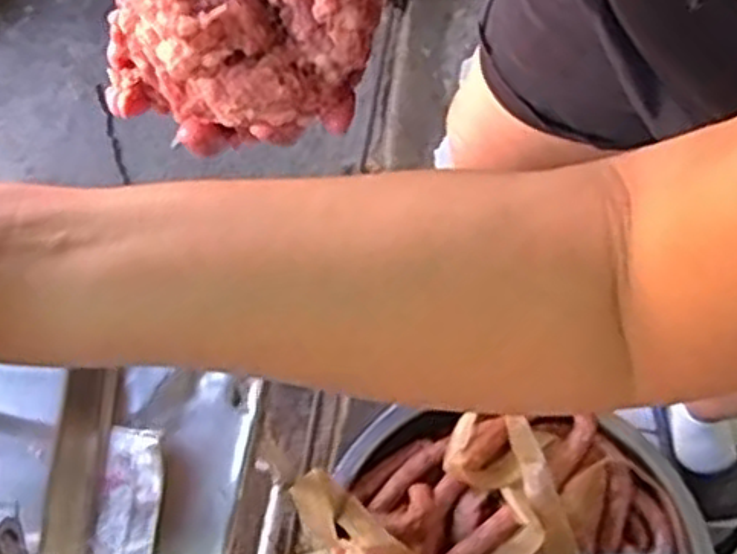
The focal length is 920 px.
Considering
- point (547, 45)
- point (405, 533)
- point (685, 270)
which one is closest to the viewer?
point (685, 270)

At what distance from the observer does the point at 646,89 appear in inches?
22.96

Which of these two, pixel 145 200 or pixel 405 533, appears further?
pixel 405 533

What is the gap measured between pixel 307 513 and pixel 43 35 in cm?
90.7

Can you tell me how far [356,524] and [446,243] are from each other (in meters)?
0.829

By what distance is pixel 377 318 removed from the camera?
294mm

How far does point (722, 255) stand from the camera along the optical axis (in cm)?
26.1

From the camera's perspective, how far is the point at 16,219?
286mm

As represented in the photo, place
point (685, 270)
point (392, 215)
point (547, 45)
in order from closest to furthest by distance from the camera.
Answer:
point (685, 270) → point (392, 215) → point (547, 45)

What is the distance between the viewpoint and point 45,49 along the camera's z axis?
143.7 centimetres

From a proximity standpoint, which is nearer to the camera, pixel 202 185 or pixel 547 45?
pixel 202 185

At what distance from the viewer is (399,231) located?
0.988ft

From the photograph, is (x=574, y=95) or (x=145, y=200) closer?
(x=145, y=200)

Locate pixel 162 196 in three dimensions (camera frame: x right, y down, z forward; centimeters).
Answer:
(-7.1, -2.8, 31.1)

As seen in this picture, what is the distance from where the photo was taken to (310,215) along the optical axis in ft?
0.996

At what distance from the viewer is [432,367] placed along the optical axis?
300mm

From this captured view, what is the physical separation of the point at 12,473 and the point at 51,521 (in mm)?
38

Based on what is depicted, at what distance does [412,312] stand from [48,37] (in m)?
1.322

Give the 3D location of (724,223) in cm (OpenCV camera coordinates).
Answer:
(9.7, -1.5, 25.9)

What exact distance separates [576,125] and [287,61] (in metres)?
0.389

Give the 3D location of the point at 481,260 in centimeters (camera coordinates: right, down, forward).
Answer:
(3.6, -0.6, 29.9)

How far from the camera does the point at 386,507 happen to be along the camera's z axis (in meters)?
1.095

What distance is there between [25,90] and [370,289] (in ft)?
4.242
